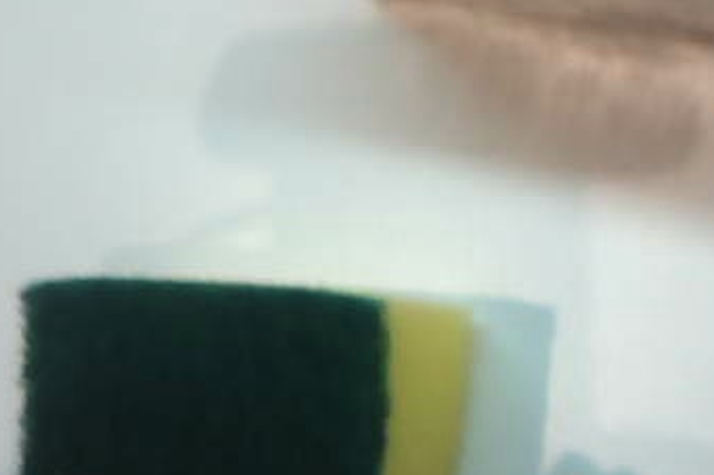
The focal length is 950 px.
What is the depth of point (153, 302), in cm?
14.4
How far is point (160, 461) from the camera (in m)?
0.14
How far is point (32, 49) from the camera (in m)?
0.22
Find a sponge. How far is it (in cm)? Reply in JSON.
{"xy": [264, 434], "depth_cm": 13.1}
